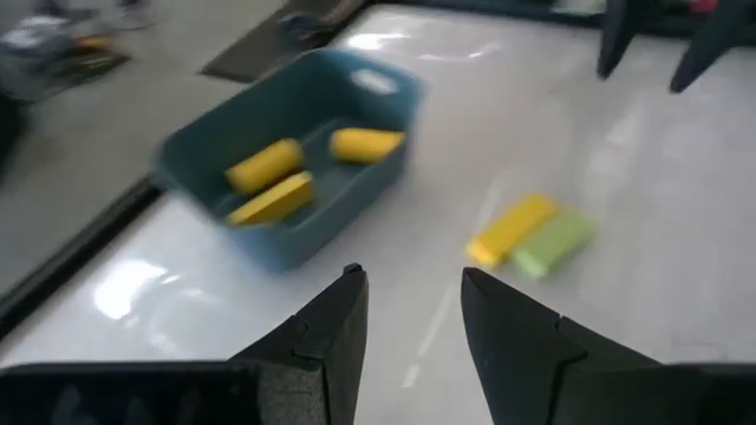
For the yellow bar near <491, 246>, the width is 24 millimetres.
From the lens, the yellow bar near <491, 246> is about 296 millimetres away.
